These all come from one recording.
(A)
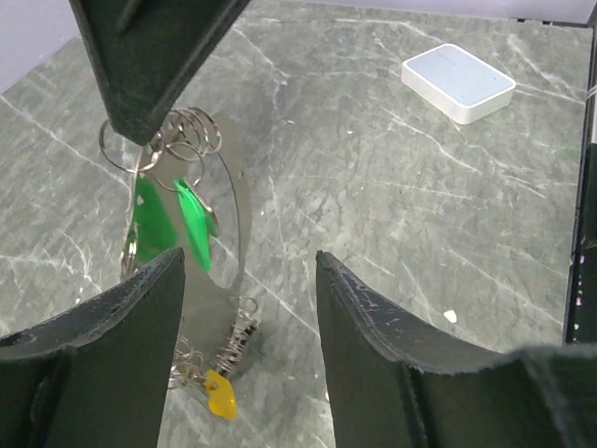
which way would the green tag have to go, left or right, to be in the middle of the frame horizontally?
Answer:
right
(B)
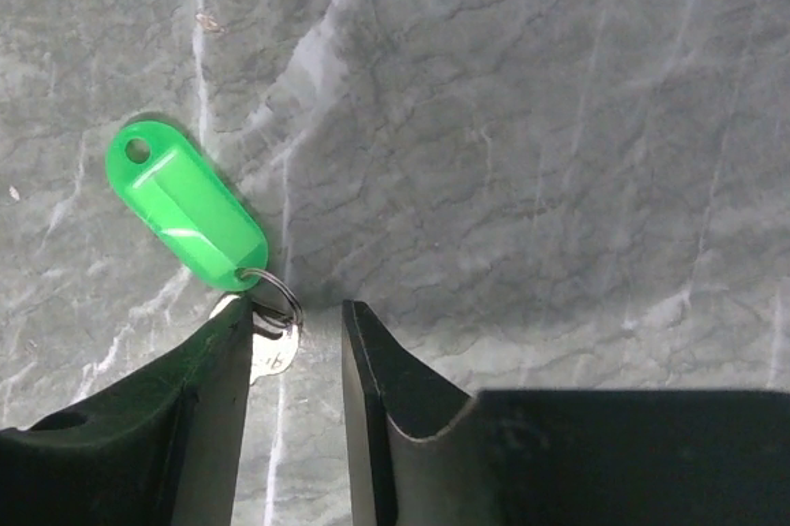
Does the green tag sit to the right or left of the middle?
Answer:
left
